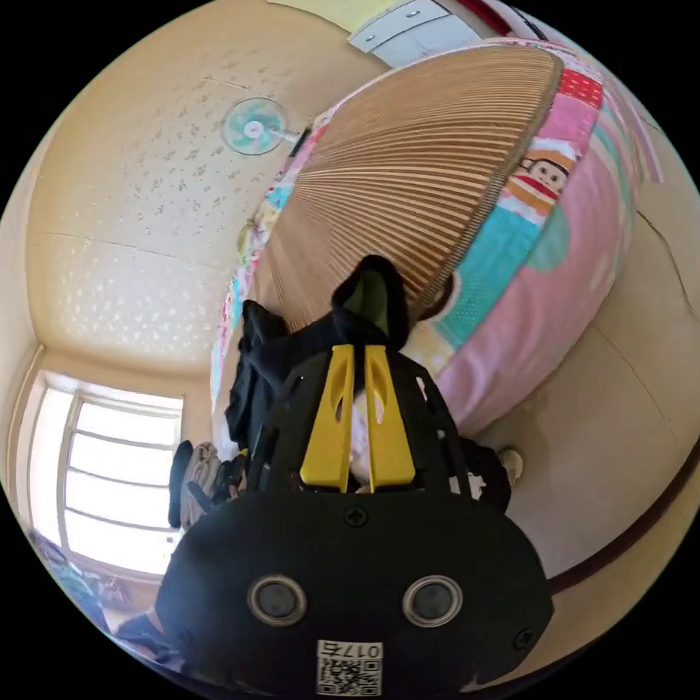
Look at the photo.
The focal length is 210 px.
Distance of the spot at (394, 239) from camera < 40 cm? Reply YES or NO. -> YES
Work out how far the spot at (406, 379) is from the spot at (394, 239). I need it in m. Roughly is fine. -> approx 0.22 m
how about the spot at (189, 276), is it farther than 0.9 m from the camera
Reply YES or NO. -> YES
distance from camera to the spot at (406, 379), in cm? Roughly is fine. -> Depth: 9 cm.
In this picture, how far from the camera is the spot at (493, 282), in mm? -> Looks like 149 mm.
